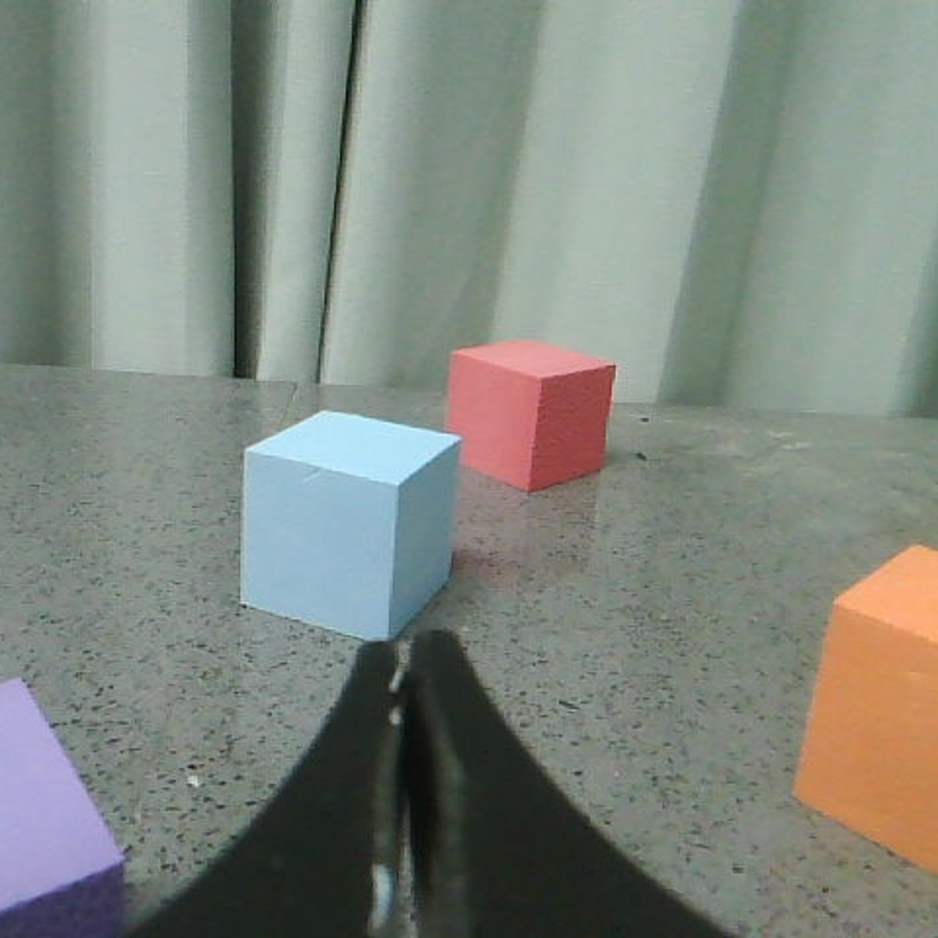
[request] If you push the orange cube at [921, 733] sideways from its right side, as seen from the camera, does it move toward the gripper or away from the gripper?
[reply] toward the gripper
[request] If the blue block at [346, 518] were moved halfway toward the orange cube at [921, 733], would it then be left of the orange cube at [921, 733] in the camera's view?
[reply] yes
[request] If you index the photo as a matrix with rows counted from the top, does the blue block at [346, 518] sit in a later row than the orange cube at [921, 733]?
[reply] no
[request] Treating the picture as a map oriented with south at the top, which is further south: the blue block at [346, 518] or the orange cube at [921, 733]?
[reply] the blue block
